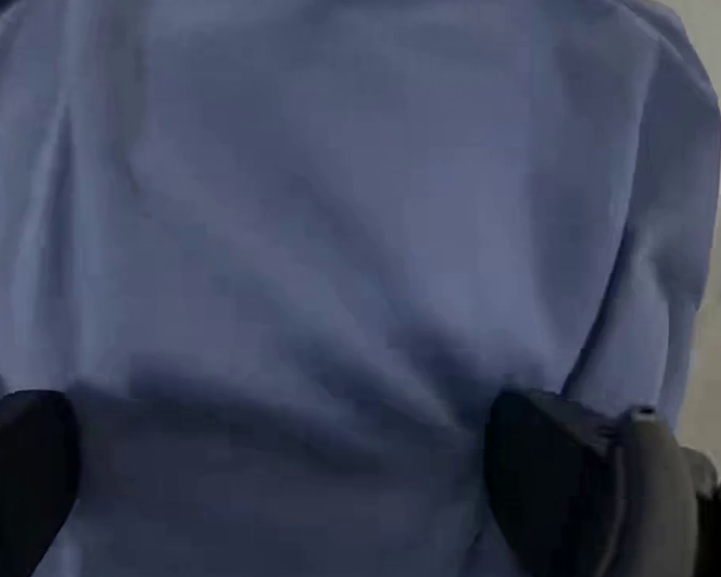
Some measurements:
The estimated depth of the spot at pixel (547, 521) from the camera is 0.079 m.
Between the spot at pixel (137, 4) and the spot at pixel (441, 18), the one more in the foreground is the spot at pixel (137, 4).
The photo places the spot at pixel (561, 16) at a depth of 0.150 m.
